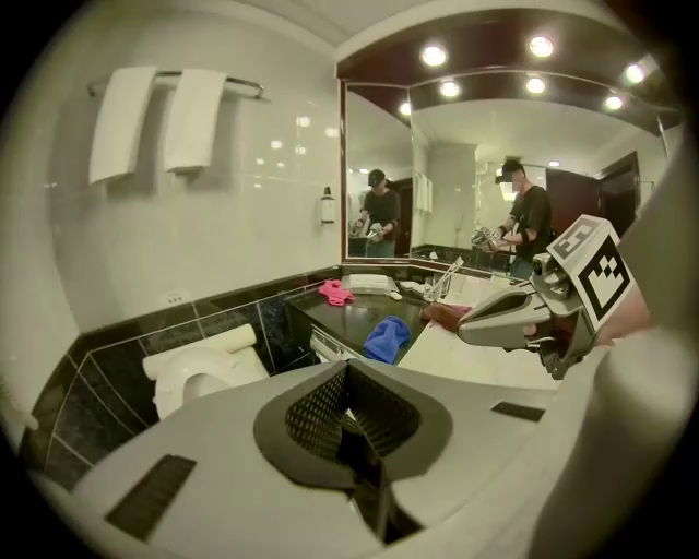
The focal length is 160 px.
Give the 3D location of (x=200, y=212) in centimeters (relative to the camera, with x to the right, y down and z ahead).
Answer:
(-45.5, -20.6, 39.7)

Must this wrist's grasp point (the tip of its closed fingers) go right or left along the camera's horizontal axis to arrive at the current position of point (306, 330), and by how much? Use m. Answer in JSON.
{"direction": "left", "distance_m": 0.168}

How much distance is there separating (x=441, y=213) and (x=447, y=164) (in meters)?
0.617

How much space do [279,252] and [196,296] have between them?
346mm

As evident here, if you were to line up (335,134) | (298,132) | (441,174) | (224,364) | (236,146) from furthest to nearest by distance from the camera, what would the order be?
(441,174) > (335,134) > (298,132) > (236,146) > (224,364)

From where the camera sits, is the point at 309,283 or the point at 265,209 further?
the point at 309,283

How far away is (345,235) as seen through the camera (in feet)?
2.824

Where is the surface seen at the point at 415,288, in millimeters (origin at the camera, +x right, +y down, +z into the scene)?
(356, 56, 807)

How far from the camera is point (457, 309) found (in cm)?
48.6

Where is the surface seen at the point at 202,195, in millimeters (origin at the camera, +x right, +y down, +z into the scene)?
(-448, -257, 387)

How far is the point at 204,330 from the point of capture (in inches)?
18.58

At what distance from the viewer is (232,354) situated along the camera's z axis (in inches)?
19.65

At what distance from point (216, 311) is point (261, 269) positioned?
23.0 cm

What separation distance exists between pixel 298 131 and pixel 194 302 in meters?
0.774

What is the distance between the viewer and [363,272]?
35.94 inches

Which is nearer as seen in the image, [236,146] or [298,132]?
[236,146]

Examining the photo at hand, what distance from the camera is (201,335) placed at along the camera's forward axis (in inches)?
18.27

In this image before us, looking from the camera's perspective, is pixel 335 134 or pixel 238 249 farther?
pixel 335 134

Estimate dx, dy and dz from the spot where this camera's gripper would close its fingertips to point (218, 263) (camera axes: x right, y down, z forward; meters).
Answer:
(-0.438, -0.102, 0.368)

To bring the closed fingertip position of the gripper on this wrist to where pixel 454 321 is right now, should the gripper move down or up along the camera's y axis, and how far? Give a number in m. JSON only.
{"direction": "down", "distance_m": 0.085}

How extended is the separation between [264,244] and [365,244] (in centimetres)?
51.9

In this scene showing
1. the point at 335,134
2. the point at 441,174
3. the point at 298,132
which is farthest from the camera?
the point at 441,174

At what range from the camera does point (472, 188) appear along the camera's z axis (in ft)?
4.743

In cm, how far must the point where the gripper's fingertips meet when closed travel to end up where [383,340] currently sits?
31.6

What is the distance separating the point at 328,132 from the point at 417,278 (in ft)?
2.936

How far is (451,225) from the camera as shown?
1.693 metres

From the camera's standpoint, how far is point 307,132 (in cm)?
57.3
